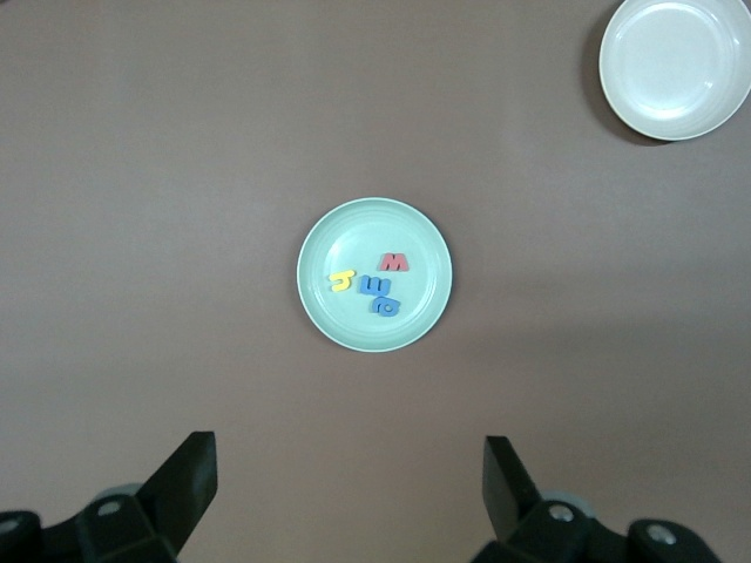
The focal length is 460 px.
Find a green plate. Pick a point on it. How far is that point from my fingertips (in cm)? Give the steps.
Where the fingertips would meet: at (350, 458), depth ~ 16.4 cm
Green plate: at (339, 323), depth ~ 60.8 cm
Forward = object depth - fingertip depth = 60.8 - 16.4 = 44.4 cm
Right of the fingertips ~ -4.2 cm
Down from the fingertips ~ -1.3 cm
Straight-line distance = sqrt(forward**2 + right**2 + down**2) = sqrt(44.4**2 + (-4.2)**2 + (-1.3)**2) = 44.6 cm
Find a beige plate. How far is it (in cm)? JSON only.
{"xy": [676, 72], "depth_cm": 58.2}
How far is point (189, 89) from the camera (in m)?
0.592
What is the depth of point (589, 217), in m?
0.608
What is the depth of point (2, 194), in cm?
60.3
